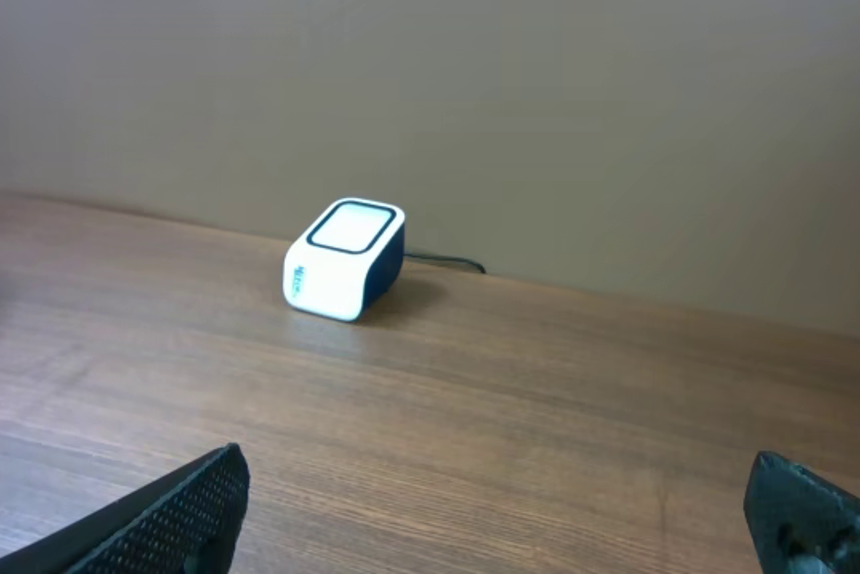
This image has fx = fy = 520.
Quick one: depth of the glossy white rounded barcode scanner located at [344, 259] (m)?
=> approximately 0.497 meters
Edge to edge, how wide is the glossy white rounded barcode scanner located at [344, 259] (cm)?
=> approximately 11.0 centimeters
